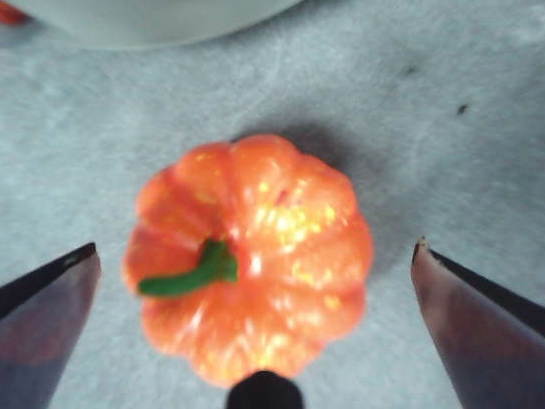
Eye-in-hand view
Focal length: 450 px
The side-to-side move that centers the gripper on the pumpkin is 2 millimetres left.
